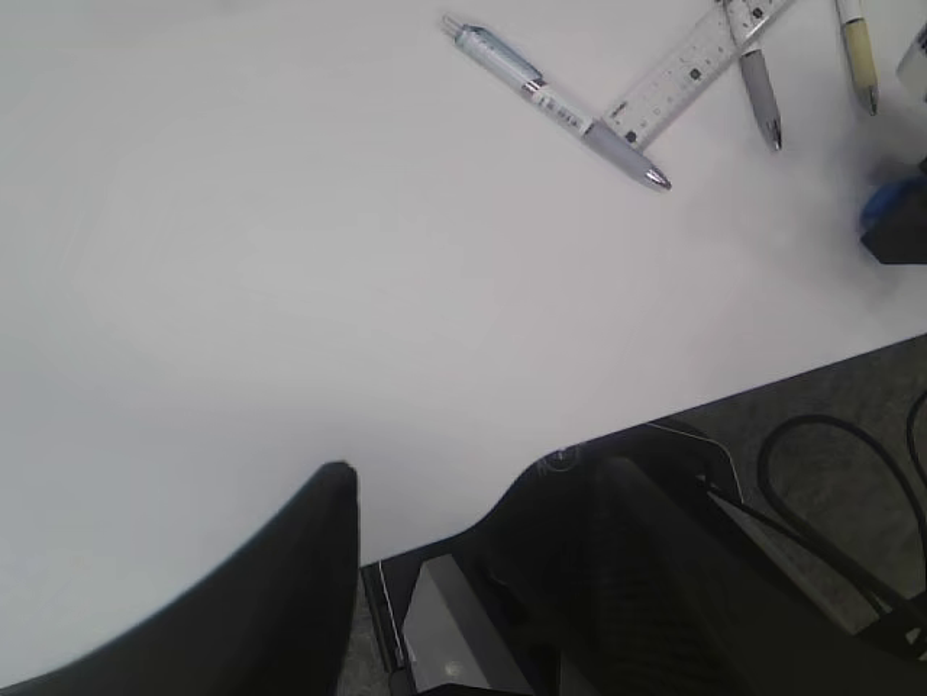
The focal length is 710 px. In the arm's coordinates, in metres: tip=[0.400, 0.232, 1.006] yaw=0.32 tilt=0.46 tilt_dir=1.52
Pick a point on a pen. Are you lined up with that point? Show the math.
Pen: at (478, 42)
Spot straight below the gripper: (385, 416)
Offset right in the picture: about 0.045 m
Offset up in the picture: about 0.193 m
Picture right, in the arm's axes = (cos(yaw), sin(yaw)) = (cos(0.32), sin(0.32)) = (0.949, 0.315)
Picture up, in the arm's axes = (-sin(yaw), cos(yaw)) = (-0.315, 0.949)
Move = offset right * picture right + offset up * picture up = 0.045 * (0.949, 0.315) + 0.193 * (-0.315, 0.949) = (-0.018, 0.197) m
Goal = tip + move = (0.400, 0.232) + (-0.018, 0.197) = (0.382, 0.429) m
Length of the move = sqrt((-0.018)^2 + 0.197^2) = 0.198 m
Lined up (within 0.02 m)? 0.198 >= 0.02, so no
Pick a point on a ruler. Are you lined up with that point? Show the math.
Ruler: at (639, 116)
Spot straight below the gripper: (385, 416)
Offset right in the picture: about 0.136 m
Offset up in the picture: about 0.162 m
Picture right, in the arm's axes = (cos(yaw), sin(yaw)) = (cos(0.32), sin(0.32)) = (0.949, 0.315)
Picture up, in the arm's axes = (-sin(yaw), cos(yaw)) = (-0.315, 0.949)
Move = offset right * picture right + offset up * picture up = 0.136 * (0.949, 0.315) + 0.162 * (-0.315, 0.949) = (0.078, 0.197) m
Goal = tip + move = (0.400, 0.232) + (0.078, 0.197) = (0.478, 0.429) m
Length of the move = sqrt(0.078^2 + 0.197^2) = 0.212 m
Lined up (within 0.02 m)? 0.212 >= 0.02, so no
